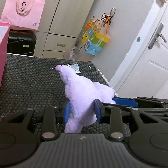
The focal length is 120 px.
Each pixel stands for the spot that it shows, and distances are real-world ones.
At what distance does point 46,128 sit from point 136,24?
0.79 metres

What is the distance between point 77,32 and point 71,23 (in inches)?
5.62

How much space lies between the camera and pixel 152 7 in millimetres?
519

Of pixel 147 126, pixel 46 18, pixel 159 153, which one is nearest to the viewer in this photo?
pixel 159 153

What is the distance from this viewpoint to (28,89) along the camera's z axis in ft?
0.81

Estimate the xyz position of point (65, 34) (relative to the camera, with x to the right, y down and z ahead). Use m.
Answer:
(-0.191, -0.501, 1.111)

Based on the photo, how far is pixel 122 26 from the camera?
29.02 inches

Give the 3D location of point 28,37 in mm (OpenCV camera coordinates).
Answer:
(-416, -345, 751)

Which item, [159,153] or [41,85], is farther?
[41,85]

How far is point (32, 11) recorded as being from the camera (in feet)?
2.26

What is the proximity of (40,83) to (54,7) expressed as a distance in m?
0.89

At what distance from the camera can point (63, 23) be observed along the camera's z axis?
100.8 cm

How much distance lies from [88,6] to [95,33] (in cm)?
43.8

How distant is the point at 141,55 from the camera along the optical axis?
777 millimetres

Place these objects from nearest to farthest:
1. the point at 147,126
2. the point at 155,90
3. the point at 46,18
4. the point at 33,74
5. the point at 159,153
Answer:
the point at 159,153 < the point at 147,126 < the point at 33,74 < the point at 46,18 < the point at 155,90

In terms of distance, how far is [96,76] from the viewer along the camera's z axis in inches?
16.18

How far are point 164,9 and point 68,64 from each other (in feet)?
2.56

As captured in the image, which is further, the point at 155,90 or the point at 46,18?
the point at 155,90

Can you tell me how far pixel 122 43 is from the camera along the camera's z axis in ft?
2.45

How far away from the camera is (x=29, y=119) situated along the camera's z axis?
0.08 meters

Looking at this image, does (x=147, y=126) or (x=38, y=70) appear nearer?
(x=147, y=126)

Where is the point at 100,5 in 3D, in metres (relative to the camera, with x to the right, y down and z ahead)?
(0.163, -0.763, 0.940)

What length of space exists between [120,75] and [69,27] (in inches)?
27.24
